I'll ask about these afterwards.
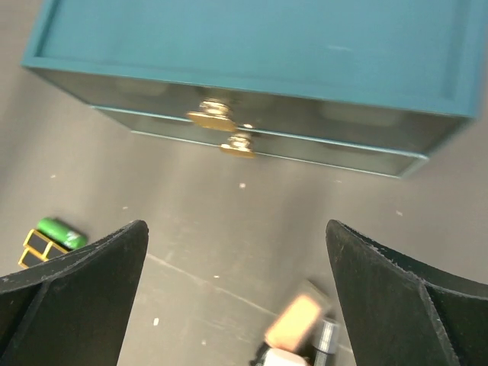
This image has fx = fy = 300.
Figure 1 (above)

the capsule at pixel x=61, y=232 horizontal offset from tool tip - Left by 9.0 inches
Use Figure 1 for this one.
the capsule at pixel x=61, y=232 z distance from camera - 14.9 inches
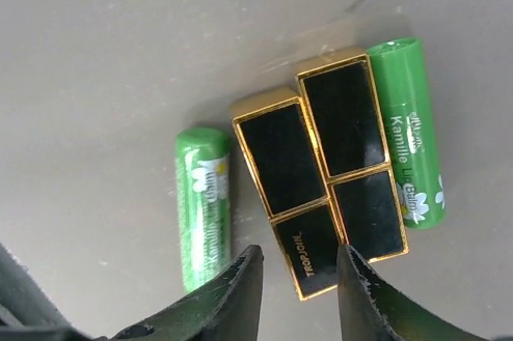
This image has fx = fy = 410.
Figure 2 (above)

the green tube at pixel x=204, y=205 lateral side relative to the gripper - Left
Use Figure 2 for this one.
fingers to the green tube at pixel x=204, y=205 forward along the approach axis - 0.4 inches
